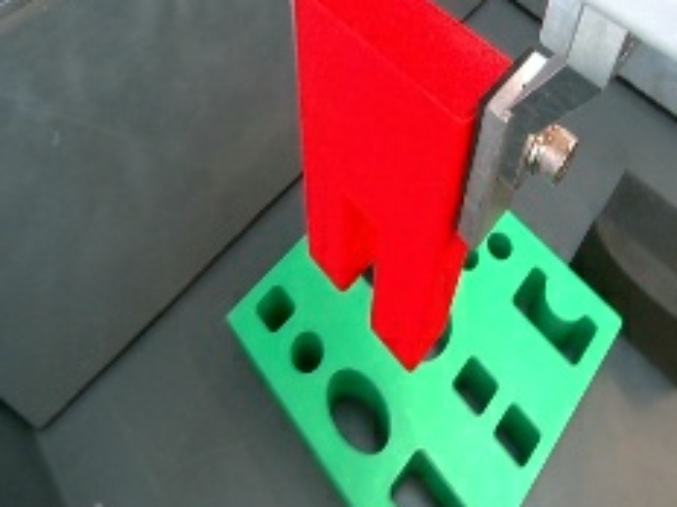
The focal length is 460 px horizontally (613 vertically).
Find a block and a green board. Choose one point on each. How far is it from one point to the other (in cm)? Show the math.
Block: pixel (392, 88), depth ≈ 12.2 cm
Green board: pixel (450, 450), depth ≈ 32.4 cm
Offset in the image plane ≈ 15.7 cm
Depth offset = 32.4 - 12.2 = 20.2 cm
Total distance = √(offset in the image plane² + depth offset²) = √(15.7² + 20.2²) = 25.6 cm
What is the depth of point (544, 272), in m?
0.39
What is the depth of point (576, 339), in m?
0.39
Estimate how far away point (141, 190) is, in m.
0.40
